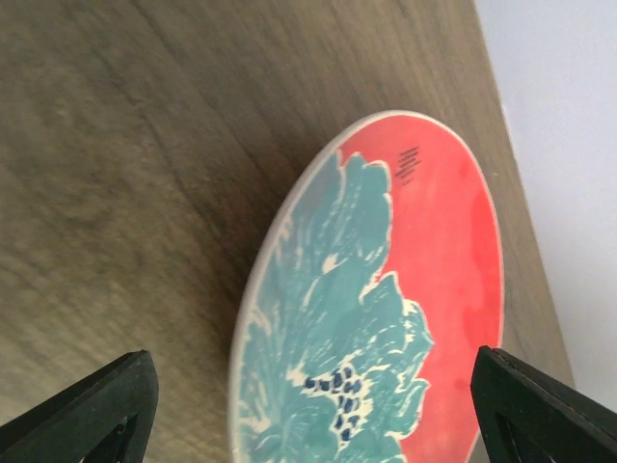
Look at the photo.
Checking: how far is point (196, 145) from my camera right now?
about 14.7 cm

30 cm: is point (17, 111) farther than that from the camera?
no

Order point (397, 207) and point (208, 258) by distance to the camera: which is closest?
point (208, 258)

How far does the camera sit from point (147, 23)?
about 13.2 cm

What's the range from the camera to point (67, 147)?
about 11.9 cm

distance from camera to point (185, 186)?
about 14.5 cm

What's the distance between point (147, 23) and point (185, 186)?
about 5.8 cm

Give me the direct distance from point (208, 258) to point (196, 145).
about 4.5 cm

